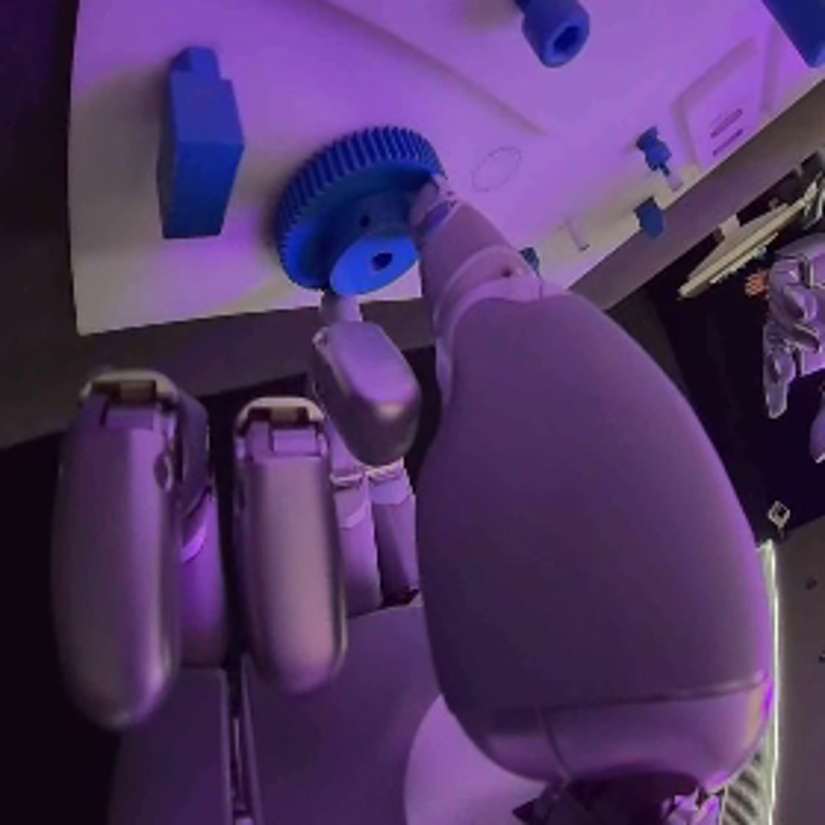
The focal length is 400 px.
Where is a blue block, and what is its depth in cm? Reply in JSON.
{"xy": [195, 145], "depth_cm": 5.4}
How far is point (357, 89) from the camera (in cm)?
9.0
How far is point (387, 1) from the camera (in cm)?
6.4
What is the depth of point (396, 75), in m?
0.092
